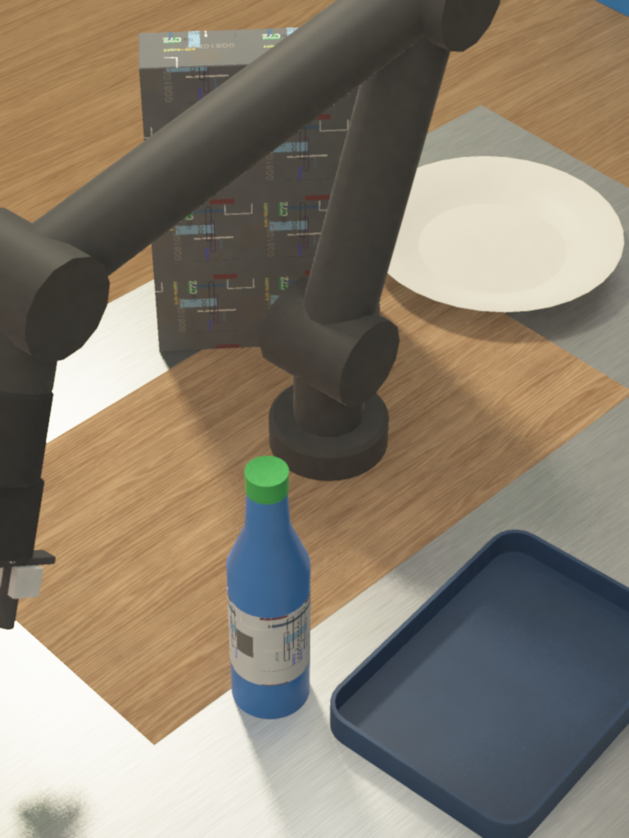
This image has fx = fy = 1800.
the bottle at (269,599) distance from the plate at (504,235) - 0.7 metres.
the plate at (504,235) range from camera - 1.8 metres.
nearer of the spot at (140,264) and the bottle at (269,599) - The bottle at (269,599).
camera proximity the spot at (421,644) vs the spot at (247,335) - The spot at (421,644).
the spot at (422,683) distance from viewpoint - 1.4 metres.
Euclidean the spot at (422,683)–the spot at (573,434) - 0.3 metres.
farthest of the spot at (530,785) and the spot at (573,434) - The spot at (573,434).
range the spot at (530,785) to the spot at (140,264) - 1.9 metres.
